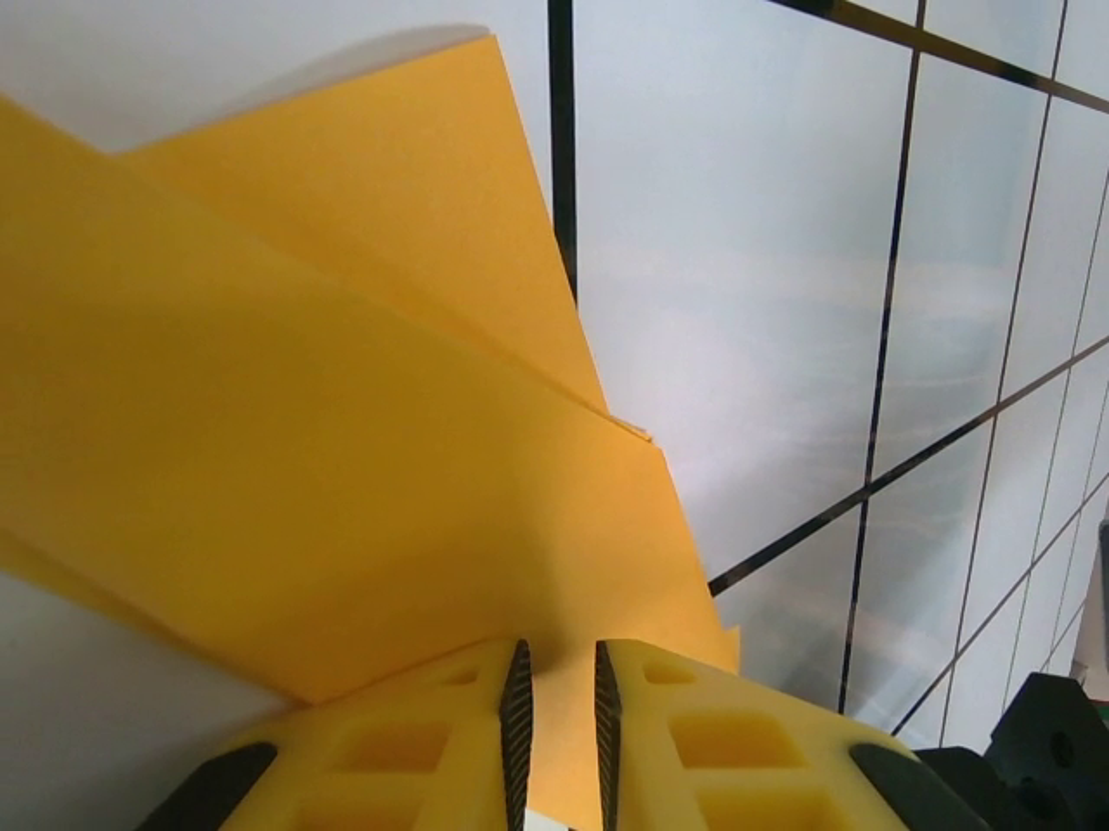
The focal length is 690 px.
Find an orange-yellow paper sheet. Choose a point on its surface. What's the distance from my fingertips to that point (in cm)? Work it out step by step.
Where the fingertips would meet: at (561, 668), depth ≈ 9.4 cm
Orange-yellow paper sheet: at (314, 483), depth ≈ 6.8 cm
Forward = object depth − fingertip depth = 6.8 − 9.4 = -2.6 cm
Right of the fingertips ≈ -2.5 cm
Down from the fingertips ≈ -2.8 cm
Straight-line distance = √(forward² + right² + down²) = √((-2.6)² + (-2.5)² + (-2.8)²) = 4.6 cm
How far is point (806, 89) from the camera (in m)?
0.116
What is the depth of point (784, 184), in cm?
11.6
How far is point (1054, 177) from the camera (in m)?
0.223
